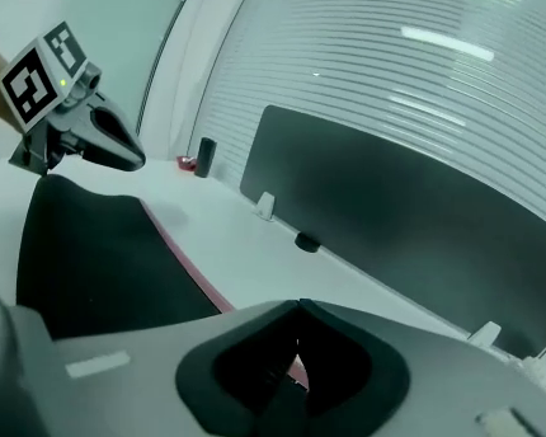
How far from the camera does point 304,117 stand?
0.366 m

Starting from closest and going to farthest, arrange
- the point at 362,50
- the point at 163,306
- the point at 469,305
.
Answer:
the point at 163,306, the point at 469,305, the point at 362,50

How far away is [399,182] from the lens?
273mm

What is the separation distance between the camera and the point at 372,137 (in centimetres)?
29.0

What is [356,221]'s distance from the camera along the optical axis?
1.079 feet

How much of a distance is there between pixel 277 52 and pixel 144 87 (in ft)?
4.230

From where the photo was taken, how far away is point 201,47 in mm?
1377

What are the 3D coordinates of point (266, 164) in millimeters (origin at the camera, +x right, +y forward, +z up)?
(-18, 441, 126)

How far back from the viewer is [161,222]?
0.308 meters

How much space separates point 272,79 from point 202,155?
0.294 m

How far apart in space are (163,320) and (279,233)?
284mm

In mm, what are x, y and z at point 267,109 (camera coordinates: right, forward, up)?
(-19, 422, 258)

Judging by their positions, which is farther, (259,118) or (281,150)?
(259,118)

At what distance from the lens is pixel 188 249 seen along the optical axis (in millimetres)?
275

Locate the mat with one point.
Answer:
(98,257)

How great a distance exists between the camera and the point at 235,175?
0.562m

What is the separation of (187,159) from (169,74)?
142.8cm

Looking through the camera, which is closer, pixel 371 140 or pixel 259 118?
pixel 371 140
